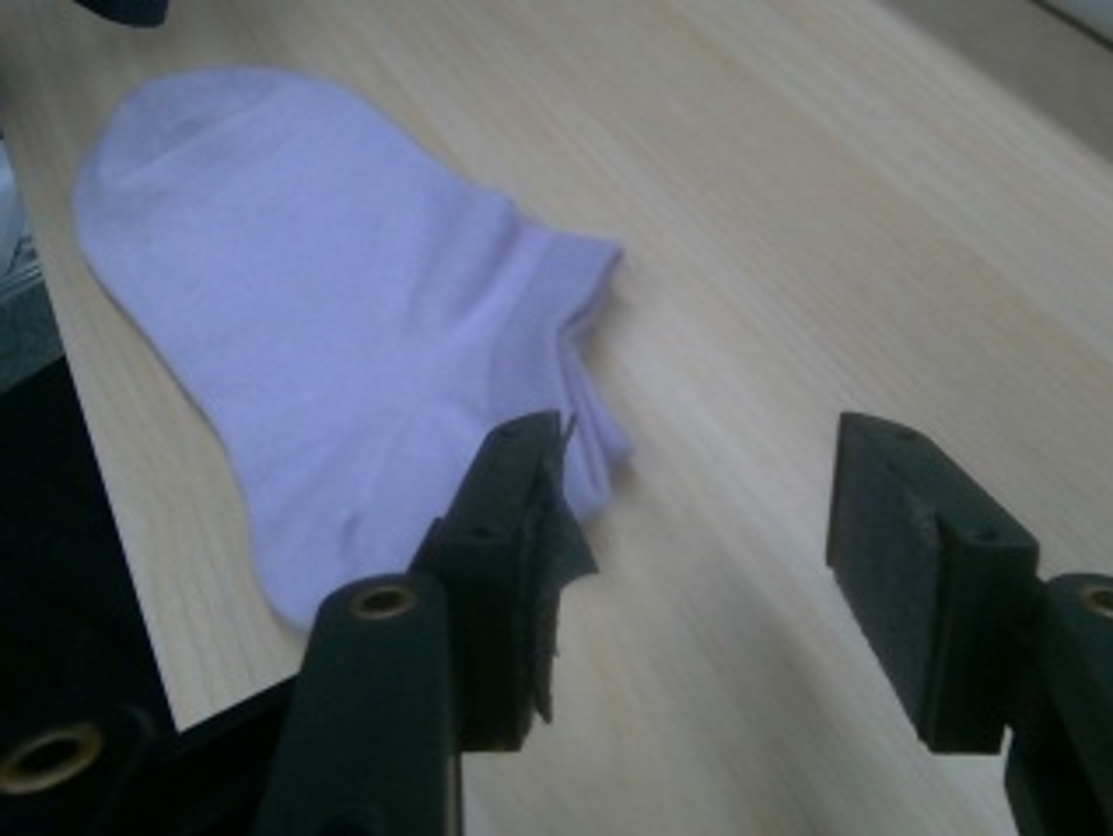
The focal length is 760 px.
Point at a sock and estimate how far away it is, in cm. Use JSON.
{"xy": [358, 306], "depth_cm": 18.2}
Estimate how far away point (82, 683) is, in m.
0.250
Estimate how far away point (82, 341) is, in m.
0.188
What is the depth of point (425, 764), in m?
0.052
